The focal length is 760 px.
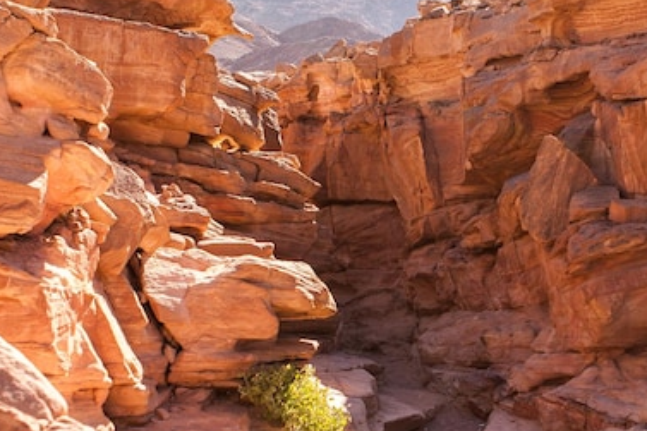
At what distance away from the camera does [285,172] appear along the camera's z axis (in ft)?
104

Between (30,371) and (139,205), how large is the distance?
485 inches

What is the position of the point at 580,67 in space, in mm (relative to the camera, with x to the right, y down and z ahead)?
(9462, -5433, 27317)

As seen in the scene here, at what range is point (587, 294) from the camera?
23370mm

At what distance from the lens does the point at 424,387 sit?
30.6 meters

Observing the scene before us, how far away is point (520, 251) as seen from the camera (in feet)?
97.0

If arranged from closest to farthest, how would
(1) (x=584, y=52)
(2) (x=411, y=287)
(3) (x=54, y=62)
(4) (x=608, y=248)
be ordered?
(3) (x=54, y=62) < (4) (x=608, y=248) < (1) (x=584, y=52) < (2) (x=411, y=287)

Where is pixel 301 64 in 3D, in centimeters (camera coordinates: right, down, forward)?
(-115, -815, 4160)

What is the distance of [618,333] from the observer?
2267cm

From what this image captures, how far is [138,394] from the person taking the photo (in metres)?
17.3

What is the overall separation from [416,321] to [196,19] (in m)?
16.4

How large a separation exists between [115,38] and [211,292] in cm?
909

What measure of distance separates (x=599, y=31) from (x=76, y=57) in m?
19.2

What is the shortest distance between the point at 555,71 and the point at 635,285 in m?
9.55

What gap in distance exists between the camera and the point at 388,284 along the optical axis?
3806 cm

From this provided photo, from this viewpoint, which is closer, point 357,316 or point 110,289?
point 110,289

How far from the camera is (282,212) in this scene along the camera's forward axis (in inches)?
1169

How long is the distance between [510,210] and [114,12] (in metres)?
16.7

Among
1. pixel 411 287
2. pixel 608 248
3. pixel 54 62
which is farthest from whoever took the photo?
pixel 411 287

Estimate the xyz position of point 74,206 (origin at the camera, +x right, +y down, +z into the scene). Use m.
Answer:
(-5.36, -0.17, 17.02)

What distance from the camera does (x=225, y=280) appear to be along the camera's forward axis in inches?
802

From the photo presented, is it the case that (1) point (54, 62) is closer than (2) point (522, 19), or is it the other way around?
(1) point (54, 62)

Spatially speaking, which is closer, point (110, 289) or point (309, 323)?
point (110, 289)
